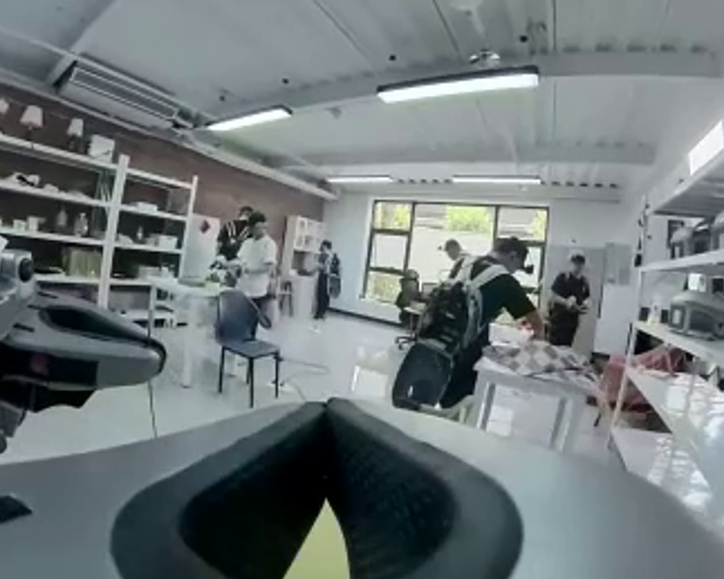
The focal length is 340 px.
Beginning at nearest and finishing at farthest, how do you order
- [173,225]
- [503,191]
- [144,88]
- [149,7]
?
[149,7] → [144,88] → [173,225] → [503,191]

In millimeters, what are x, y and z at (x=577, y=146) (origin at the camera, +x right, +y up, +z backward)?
(2648, 1624, -3527)

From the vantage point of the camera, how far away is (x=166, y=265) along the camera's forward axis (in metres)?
4.01

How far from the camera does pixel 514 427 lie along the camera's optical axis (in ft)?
9.20

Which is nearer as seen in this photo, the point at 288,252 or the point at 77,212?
the point at 77,212

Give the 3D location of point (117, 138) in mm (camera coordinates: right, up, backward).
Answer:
(-3031, 1787, -3299)

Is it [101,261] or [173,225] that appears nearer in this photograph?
[101,261]

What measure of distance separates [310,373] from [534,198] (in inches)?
164.98

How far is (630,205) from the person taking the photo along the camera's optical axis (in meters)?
4.41

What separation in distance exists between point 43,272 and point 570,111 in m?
5.59

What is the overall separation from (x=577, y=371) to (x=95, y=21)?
3.97 meters

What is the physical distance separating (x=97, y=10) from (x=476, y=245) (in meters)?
5.21

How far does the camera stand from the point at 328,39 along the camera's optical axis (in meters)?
2.20

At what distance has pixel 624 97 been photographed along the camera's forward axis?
2.33 metres

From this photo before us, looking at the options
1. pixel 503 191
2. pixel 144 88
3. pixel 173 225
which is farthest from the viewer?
pixel 503 191

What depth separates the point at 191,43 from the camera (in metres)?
2.25

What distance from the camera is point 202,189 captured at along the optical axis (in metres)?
4.45

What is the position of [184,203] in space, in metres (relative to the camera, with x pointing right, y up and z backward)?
(-2.443, 1.139, -4.186)

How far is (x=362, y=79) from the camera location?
8.958 feet

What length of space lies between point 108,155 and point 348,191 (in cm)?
341.1

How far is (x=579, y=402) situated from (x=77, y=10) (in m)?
4.31

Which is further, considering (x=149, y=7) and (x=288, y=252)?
(x=288, y=252)

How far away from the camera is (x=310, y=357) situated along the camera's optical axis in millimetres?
3854
